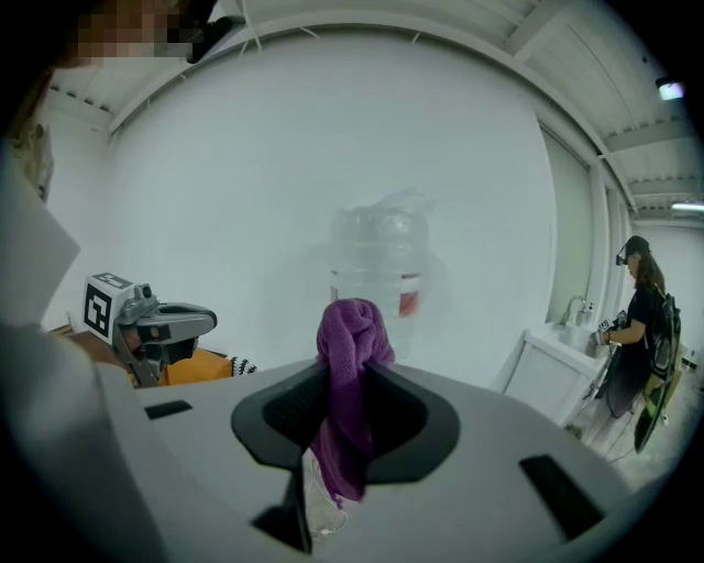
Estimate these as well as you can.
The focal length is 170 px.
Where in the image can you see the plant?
no plant in this image

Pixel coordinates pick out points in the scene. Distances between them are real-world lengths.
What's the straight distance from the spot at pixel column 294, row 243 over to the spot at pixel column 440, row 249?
about 668 mm

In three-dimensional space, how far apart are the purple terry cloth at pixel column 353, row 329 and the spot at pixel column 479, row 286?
about 911 mm

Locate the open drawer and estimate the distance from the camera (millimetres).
not visible

